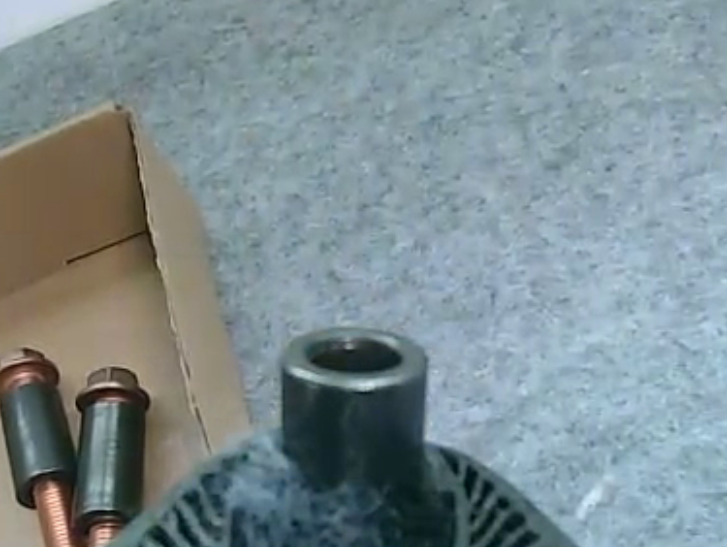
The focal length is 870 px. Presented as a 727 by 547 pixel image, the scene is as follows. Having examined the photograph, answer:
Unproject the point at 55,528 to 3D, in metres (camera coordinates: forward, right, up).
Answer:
(0.242, -0.084, -0.070)

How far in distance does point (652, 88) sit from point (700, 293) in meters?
0.085

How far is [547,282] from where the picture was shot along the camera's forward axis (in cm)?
25.6

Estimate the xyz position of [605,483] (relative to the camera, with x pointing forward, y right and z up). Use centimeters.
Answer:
(21.5, 6.0, -5.3)

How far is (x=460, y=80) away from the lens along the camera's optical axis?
1.051 ft

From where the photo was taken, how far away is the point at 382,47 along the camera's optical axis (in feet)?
1.131

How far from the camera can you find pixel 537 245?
265 millimetres

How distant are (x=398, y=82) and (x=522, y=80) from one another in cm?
4.8

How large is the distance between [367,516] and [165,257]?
6.02 inches

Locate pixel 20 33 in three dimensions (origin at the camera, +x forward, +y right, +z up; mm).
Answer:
(431, -164, 115)

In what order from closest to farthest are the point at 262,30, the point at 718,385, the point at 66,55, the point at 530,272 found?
the point at 718,385, the point at 530,272, the point at 262,30, the point at 66,55

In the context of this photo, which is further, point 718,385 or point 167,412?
point 167,412

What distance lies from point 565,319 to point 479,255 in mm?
37

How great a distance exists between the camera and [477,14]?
0.339 metres

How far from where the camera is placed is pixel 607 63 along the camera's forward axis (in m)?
0.303

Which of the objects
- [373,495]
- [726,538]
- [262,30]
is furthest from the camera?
[262,30]

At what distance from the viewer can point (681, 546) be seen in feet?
0.660

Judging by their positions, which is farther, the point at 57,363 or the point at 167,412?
the point at 57,363

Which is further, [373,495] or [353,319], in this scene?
[353,319]

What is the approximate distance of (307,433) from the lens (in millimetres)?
104

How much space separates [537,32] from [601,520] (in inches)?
7.39

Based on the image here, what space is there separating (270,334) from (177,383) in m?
0.032

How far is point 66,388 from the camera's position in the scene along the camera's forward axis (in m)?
0.286
